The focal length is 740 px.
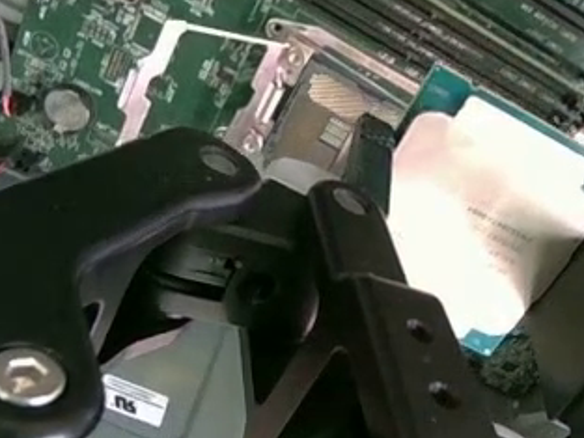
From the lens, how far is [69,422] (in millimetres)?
66

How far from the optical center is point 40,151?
371 millimetres

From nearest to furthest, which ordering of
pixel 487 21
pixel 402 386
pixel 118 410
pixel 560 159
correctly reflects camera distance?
1. pixel 402 386
2. pixel 560 159
3. pixel 118 410
4. pixel 487 21

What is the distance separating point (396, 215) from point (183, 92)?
218mm

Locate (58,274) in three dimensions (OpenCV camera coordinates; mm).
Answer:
(-24, 6, 81)

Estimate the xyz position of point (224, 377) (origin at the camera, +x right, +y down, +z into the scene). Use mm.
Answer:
(-28, 68, 321)

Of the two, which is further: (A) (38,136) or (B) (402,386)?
(A) (38,136)

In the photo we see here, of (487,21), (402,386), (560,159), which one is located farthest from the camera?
(487,21)

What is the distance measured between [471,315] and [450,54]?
18.6 centimetres

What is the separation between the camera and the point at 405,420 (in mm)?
73

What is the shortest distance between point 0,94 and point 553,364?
31.5 centimetres

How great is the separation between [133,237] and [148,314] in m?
0.018

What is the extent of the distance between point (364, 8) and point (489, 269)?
0.190 m

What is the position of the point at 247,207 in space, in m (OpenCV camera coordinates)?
(-0.006, -0.002, 0.111)

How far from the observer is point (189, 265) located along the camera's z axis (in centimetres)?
10.8

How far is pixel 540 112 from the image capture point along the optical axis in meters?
0.318

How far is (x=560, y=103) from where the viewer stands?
1.030ft

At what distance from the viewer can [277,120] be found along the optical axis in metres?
0.341

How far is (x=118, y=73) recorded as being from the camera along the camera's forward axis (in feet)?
1.136

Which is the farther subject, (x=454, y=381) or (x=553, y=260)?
(x=553, y=260)

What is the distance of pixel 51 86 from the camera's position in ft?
1.145

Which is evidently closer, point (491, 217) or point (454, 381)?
point (454, 381)

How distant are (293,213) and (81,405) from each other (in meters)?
0.055
